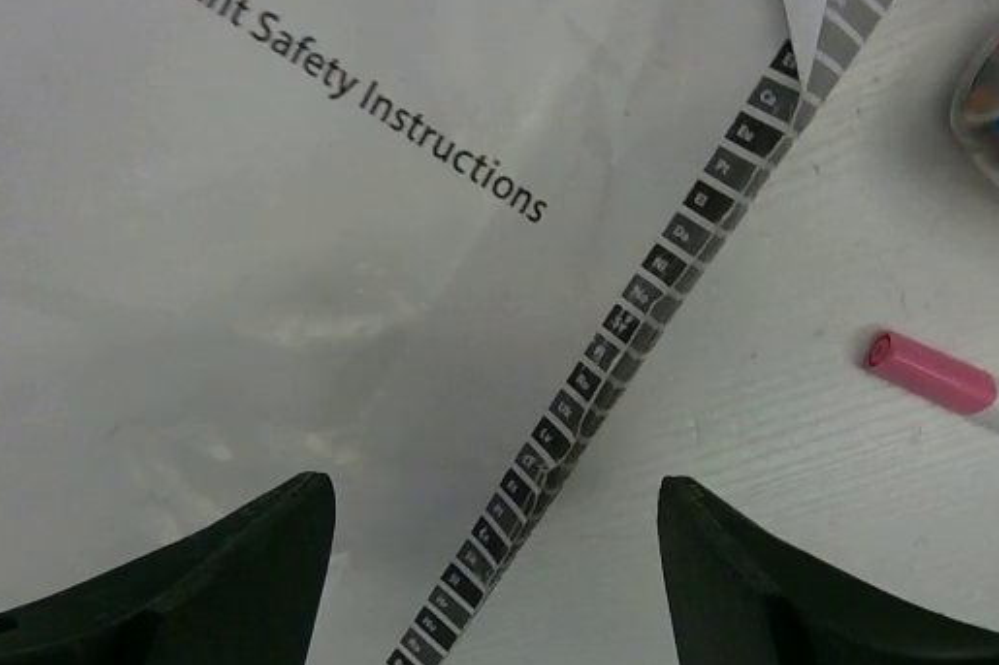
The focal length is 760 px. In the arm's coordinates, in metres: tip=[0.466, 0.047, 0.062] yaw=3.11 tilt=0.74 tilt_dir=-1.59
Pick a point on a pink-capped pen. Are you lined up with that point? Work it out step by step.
Pink-capped pen: at (984, 386)
Going straight down, the gripper lands at: (504, 438)
Error right in the picture ~ 0.125 m
Error up in the picture ~ 0.015 m
Picture right, in the arm's axes = (cos(yaw), sin(yaw)) = (cos(3.11), sin(3.11)) = (-1.000, 0.032)
Picture up, in the arm's axes = (-sin(yaw), cos(yaw)) = (-0.032, -1.000)
Move = error right * picture right + error up * picture up = 0.125 * (-1.000, 0.032) + 0.015 * (-0.032, -1.000) = (-0.125, -0.011) m
Target = tip + move = (0.466, 0.047) + (-0.125, -0.011) = (0.341, 0.036) m
Length of the move = sqrt((-0.125)**2 + (-0.011)**2) = 0.125 m
Lined up (within 0.02 m)? 0.125 >= 0.02, so no
